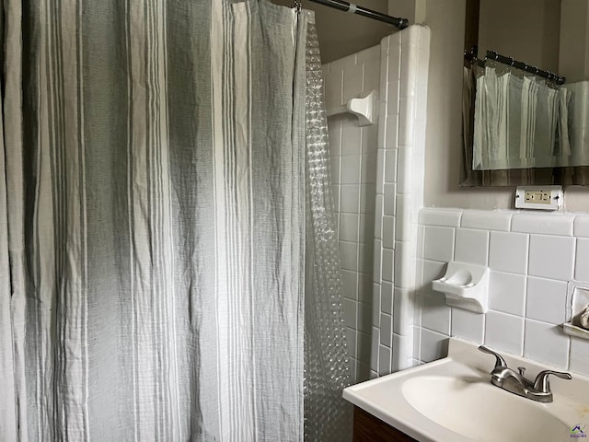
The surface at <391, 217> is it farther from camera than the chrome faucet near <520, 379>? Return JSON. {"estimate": true}
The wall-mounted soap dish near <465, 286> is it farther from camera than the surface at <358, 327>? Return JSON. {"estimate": false}
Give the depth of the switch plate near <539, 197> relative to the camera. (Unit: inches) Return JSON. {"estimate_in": 51.7}
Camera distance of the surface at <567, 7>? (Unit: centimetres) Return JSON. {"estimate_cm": 127.7}
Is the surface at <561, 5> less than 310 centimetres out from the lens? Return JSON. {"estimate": true}
